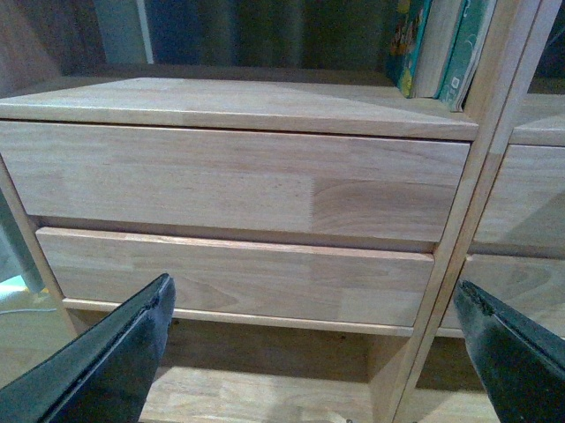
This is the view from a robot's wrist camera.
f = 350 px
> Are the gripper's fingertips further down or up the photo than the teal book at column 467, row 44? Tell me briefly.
The gripper's fingertips are further down in the photo.
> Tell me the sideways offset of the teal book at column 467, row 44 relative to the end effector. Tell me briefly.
Close to 19.5 cm right.
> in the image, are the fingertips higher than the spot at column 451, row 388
Yes.
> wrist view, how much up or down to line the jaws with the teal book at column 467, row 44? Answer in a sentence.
Moving 4.2 cm up aligns it.
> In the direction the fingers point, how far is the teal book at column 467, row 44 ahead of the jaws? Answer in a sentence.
That'd be 34.9 cm.
